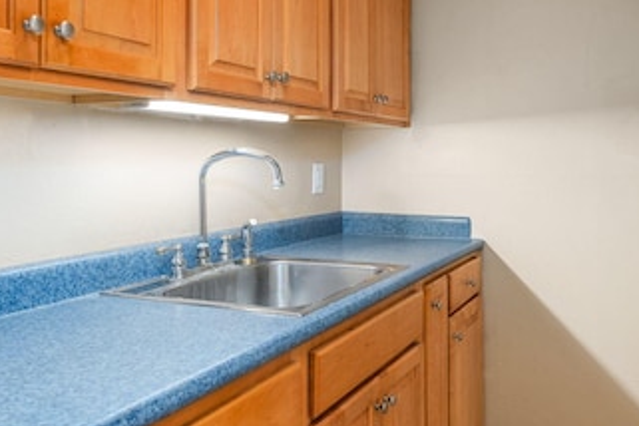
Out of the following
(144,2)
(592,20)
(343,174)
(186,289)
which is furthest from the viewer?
(343,174)

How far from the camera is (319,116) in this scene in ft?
6.15

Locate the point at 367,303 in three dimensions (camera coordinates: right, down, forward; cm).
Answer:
(12, 21, 140)

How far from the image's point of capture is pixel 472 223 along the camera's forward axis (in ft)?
7.71

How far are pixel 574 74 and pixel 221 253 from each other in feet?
4.68

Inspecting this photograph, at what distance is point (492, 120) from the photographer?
229 centimetres

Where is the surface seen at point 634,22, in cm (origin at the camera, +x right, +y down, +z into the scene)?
(114, -69, 201)

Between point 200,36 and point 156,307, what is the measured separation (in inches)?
23.8

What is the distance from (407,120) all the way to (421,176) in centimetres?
24

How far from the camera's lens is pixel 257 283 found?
192cm

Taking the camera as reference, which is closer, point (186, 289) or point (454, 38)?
point (186, 289)

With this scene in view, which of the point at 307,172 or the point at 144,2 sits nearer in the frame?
the point at 144,2

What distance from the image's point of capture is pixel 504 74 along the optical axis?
226 centimetres

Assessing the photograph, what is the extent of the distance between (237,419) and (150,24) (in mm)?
794

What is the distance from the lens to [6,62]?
105 centimetres

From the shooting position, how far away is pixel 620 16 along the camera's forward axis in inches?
80.1

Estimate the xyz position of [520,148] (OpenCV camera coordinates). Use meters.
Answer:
(0.79, -0.25, 2.25)

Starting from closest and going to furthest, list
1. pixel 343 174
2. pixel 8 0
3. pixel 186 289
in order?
pixel 8 0 → pixel 186 289 → pixel 343 174

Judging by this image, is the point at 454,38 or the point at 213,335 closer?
the point at 213,335

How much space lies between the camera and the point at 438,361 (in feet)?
6.20

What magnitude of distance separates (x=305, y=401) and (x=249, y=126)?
112 cm

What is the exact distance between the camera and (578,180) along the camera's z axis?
2135 millimetres

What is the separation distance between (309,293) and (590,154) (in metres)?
1.15
